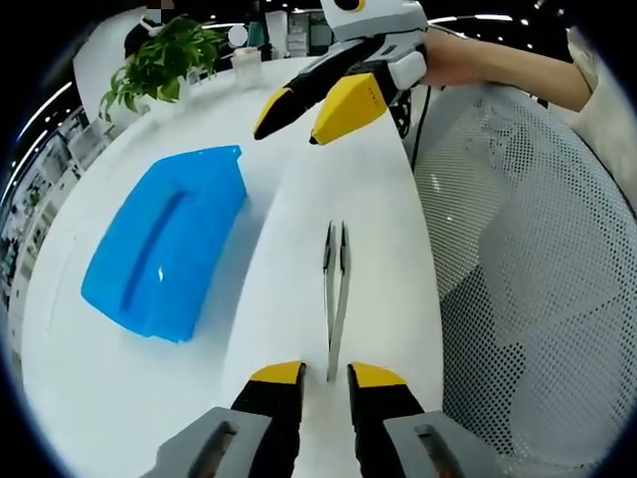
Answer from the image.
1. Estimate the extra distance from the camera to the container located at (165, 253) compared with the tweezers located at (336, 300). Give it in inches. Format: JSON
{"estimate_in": 1.1}
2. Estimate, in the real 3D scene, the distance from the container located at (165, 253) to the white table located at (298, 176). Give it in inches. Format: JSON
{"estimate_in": 6.2}
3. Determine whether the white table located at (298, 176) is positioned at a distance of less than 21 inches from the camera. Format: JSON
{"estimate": true}
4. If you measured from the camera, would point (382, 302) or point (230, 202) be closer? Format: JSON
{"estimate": "point (382, 302)"}
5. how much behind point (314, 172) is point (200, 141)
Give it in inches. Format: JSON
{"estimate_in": 3.4}
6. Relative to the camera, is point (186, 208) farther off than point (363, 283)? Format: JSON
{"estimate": true}
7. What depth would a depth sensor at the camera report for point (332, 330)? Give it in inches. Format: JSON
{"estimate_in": 5.2}
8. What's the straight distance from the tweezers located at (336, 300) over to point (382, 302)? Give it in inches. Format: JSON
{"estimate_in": 1.3}
